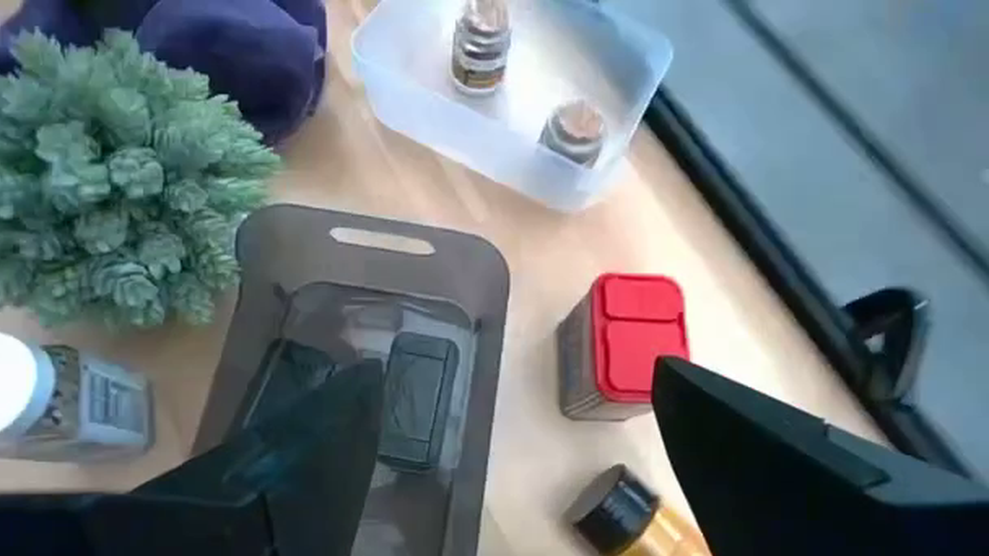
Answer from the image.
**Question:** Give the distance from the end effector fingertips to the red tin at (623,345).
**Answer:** 16.5 cm

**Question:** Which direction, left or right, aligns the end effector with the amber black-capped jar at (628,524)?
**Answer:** right

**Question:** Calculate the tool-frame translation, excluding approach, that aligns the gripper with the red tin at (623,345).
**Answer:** right 6.6 cm and down 5.9 cm

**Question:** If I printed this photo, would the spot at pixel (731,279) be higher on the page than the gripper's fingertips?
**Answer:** yes

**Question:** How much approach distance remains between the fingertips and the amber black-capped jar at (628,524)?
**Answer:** 11.2 cm

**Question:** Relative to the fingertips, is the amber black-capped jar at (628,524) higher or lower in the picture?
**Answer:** lower

